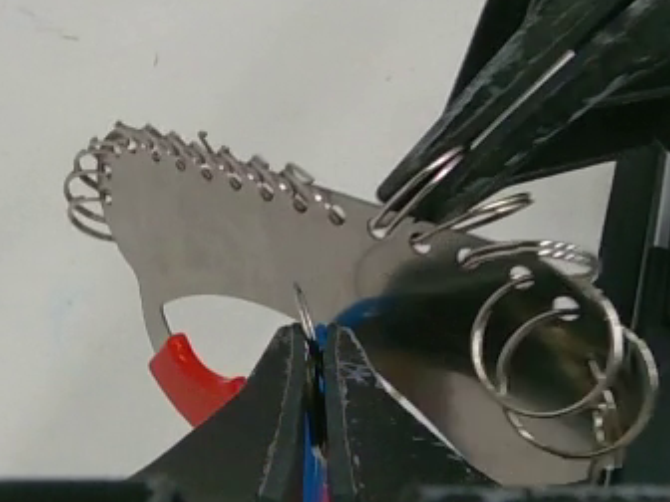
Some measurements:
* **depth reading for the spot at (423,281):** 15 cm
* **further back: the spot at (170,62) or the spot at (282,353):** the spot at (170,62)
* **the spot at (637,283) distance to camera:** 52 cm
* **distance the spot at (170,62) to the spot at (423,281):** 47 cm
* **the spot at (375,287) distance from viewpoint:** 15 cm
